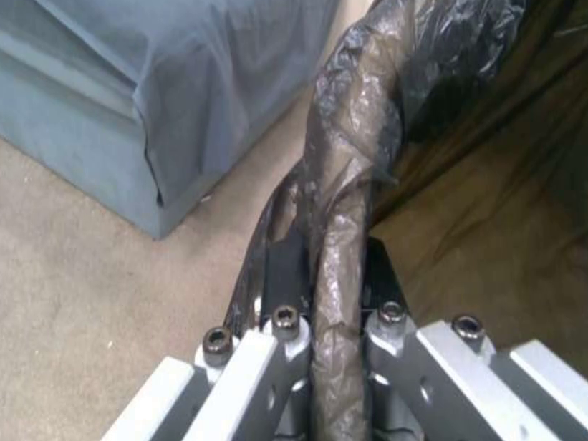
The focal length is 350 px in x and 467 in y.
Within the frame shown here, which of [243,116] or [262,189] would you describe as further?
[262,189]

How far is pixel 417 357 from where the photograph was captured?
3.38 inches

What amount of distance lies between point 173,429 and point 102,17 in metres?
0.42

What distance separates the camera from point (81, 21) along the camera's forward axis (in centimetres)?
39.2

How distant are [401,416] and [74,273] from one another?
56.9cm

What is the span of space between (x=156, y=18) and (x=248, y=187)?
367mm

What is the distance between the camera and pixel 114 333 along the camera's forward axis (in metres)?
0.49

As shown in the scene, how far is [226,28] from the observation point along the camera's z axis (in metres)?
0.47

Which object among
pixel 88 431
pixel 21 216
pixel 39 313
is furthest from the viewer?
pixel 21 216

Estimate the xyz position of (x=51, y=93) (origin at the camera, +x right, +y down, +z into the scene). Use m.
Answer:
(-0.368, -0.145, 0.521)

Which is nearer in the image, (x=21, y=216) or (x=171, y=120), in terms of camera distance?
(x=171, y=120)

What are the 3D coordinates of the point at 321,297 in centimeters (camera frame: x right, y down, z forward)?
(0.8, 1.7, 10.1)

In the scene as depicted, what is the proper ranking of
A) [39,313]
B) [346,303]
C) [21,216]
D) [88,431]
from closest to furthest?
[346,303], [88,431], [39,313], [21,216]

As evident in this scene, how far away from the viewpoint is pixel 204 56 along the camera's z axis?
432mm

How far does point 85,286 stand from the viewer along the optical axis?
52.3 cm

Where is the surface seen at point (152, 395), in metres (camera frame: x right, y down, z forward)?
(-0.033, 0.030, 0.080)

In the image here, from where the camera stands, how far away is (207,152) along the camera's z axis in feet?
1.64

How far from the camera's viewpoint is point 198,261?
59.6cm

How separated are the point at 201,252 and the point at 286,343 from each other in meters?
0.54

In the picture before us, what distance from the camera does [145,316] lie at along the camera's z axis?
0.52 metres

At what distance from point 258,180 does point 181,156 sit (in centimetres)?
30.1

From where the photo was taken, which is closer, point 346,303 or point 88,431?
point 346,303

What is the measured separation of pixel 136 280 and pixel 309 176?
504 millimetres
